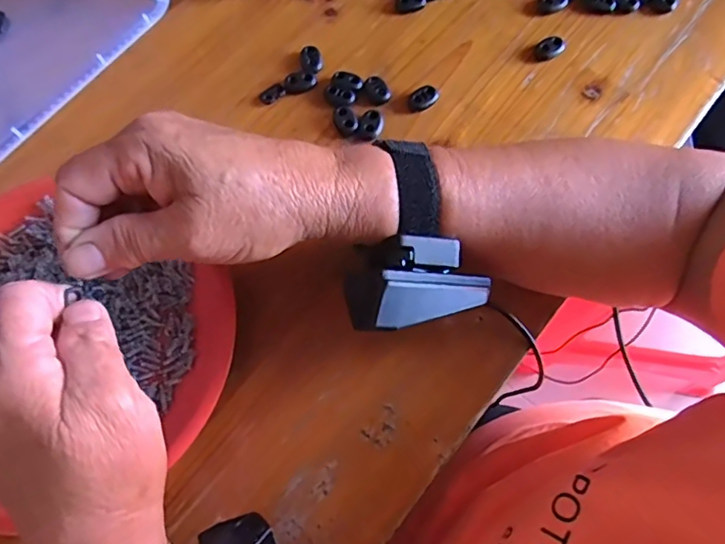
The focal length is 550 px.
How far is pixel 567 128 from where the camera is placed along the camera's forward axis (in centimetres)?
37.3

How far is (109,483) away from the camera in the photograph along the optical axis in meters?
0.21

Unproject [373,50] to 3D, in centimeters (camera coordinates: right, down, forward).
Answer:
(0.8, -15.9, 39.1)

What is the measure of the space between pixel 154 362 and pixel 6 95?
230 millimetres

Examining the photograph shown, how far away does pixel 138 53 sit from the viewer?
0.40m

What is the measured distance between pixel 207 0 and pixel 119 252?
0.865 feet

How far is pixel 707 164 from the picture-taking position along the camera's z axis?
0.27m

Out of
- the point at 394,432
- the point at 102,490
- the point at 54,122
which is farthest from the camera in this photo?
the point at 54,122

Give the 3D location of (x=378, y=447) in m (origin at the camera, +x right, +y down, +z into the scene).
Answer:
(0.009, 0.099, 0.306)

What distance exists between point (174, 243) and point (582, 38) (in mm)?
323

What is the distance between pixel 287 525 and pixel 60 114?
12.08 inches

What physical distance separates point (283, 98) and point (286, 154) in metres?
0.15

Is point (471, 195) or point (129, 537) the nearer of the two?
point (129, 537)

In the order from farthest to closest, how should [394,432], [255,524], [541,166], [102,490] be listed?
1. [394,432]
2. [541,166]
3. [255,524]
4. [102,490]

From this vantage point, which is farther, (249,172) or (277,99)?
(277,99)

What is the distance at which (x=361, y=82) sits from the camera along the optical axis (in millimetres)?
376

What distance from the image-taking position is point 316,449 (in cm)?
30.6

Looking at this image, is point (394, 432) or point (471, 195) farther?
point (394, 432)

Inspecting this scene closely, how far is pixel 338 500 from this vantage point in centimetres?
29.8

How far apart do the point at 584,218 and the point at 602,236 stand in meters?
0.01

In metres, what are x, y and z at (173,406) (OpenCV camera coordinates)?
(-0.106, 0.075, 0.305)

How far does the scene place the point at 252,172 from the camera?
233mm

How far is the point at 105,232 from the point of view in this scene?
0.24 meters
